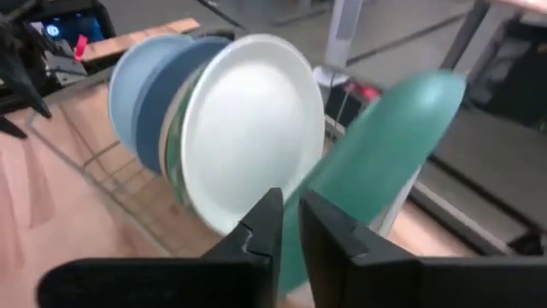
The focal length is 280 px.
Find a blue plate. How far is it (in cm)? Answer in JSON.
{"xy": [177, 65], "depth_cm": 28.3}
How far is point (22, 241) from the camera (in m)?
0.348
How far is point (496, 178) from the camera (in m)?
1.531
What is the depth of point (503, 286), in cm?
3.6
